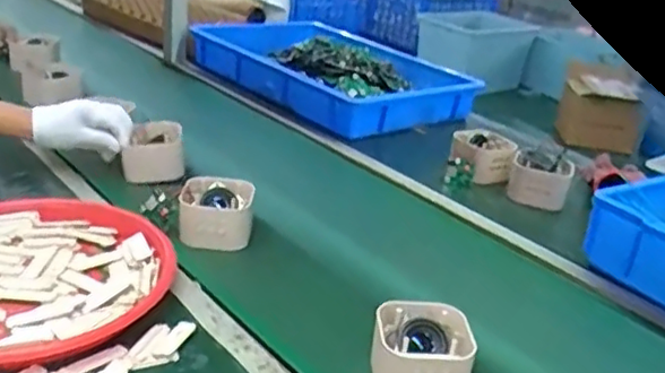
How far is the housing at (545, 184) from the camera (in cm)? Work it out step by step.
Edges: (509, 171), (570, 186)
Actual size ≈ 9.8 cm
Apparent size = √((570 - 509)² + (186 - 171)²) = 63 px
Focal length ≈ 700 px
Depth = focal length × actual size / apparent size = 700 × 9.8 / 63 = 108.9 cm
